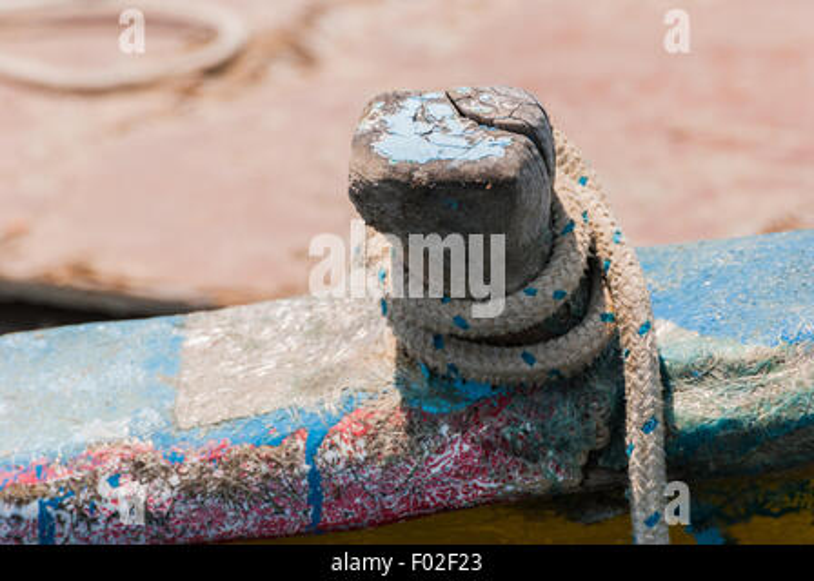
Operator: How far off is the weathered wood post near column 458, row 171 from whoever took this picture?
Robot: Estimated at 63.7 cm.
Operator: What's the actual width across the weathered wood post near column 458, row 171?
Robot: 8.0 cm
